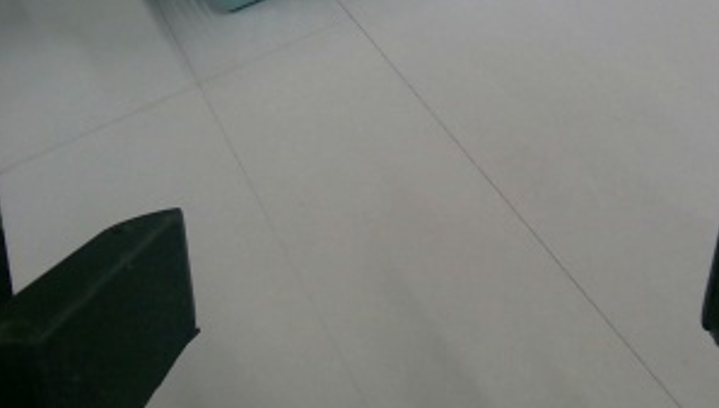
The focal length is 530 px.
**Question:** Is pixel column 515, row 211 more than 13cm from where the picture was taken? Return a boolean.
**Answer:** True

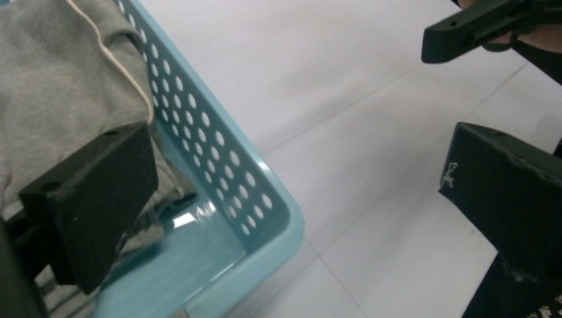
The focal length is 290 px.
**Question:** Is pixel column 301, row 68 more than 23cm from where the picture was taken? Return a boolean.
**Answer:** True

